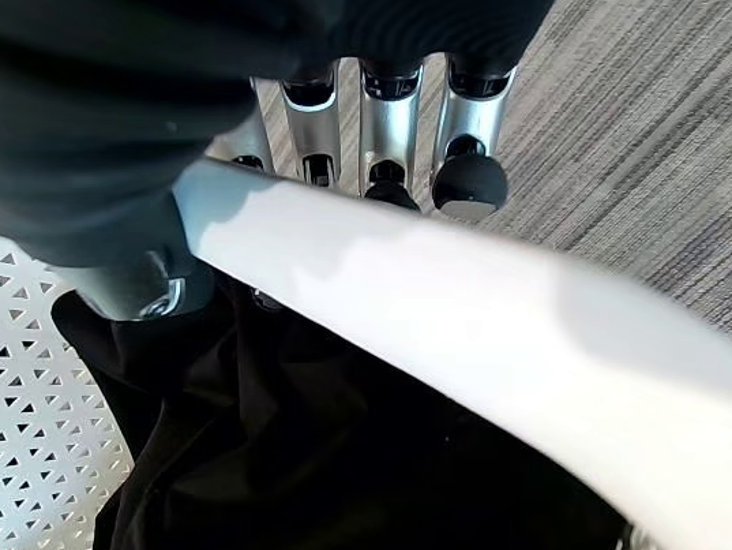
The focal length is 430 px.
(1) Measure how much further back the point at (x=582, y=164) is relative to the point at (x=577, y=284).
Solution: about 614 millimeters
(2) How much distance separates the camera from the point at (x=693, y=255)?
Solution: about 585 millimeters
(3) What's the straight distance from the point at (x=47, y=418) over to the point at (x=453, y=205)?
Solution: about 236 millimeters
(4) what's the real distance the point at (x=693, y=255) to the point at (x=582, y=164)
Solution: about 197 millimeters
